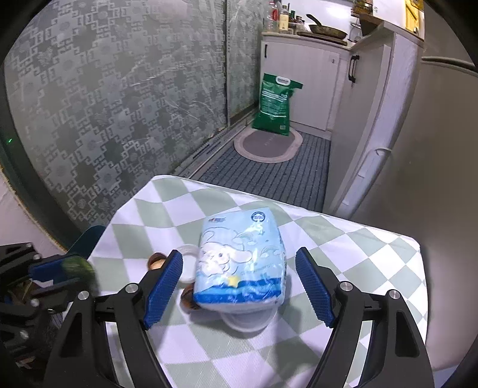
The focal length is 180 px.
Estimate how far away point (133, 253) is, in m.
0.13
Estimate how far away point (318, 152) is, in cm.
106.0
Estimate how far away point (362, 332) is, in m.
0.09
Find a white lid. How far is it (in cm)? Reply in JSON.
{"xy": [245, 321], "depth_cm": 10.1}
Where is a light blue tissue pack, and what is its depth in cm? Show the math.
Location: (241, 266)
Edge pixels: (198, 260), (285, 260)
Apparent span = 285 - 198 = 87 px
True span: about 5.7 cm
Depth = focal length * true span / apparent span = 180 * 5.7 / 87 = 11.8 cm
